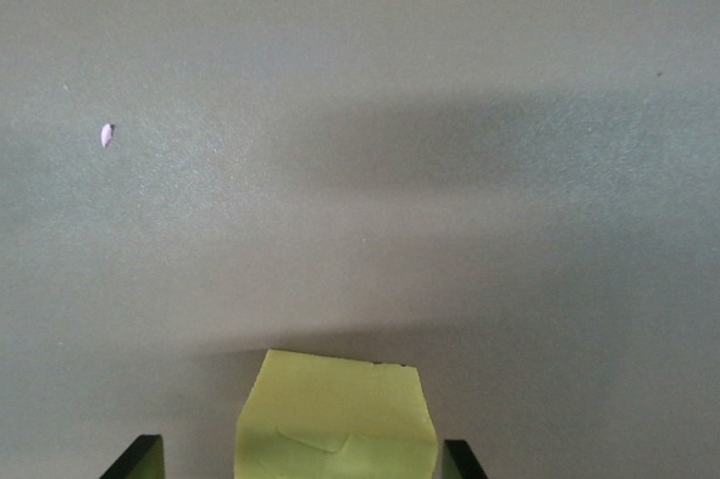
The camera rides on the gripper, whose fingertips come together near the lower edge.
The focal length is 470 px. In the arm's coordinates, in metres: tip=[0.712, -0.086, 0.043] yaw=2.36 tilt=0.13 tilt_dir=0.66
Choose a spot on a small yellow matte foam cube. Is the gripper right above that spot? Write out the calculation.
Small yellow matte foam cube: at (336, 454)
Going straight down, the gripper lands at: (303, 464)
Error right in the picture: about 0.012 m
Error up in the picture: about 0.012 m
Picture right, in the arm's axes = (cos(yaw), sin(yaw)) = (cos(2.36), sin(2.36)) = (-0.710, 0.704)
Picture up, in the arm's axes = (-sin(yaw), cos(yaw)) = (-0.704, -0.710)
Move = error right * picture right + error up * picture up = 0.012 * (-0.710, 0.704) + 0.012 * (-0.704, -0.710) = (-0.017, 0.000) m
Goal = tip + move = (0.712, -0.086) + (-0.017, 0.000) = (0.695, -0.086) m
Distance to move = sqrt((-0.017)^2 + 0.000^2) = 0.017 m
Lined up (within 0.02 m)? 0.017 < 0.02, so yes
